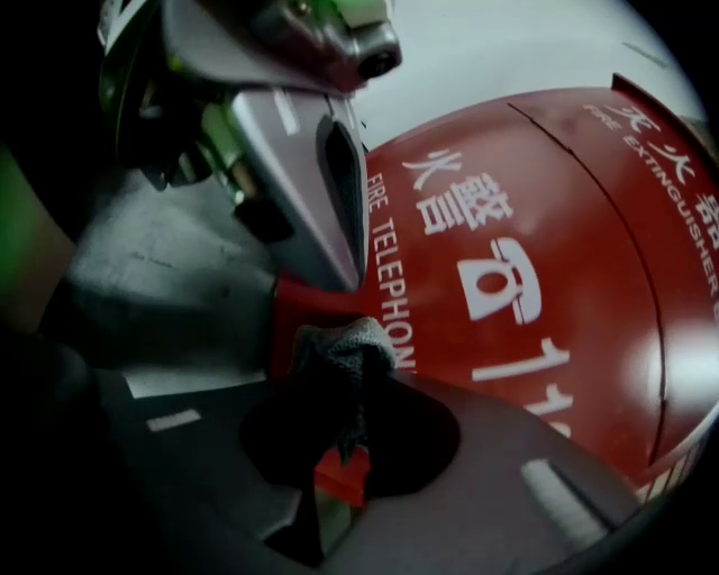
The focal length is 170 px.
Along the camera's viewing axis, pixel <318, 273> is 7.7 centimetres out.
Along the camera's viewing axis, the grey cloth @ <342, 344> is 9.6 centimetres out.
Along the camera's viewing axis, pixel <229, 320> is 17.4 centimetres out.
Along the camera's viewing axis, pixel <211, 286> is 16.8 centimetres out.
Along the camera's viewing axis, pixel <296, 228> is 5.3 centimetres out.
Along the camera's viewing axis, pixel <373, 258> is 12.6 centimetres out.
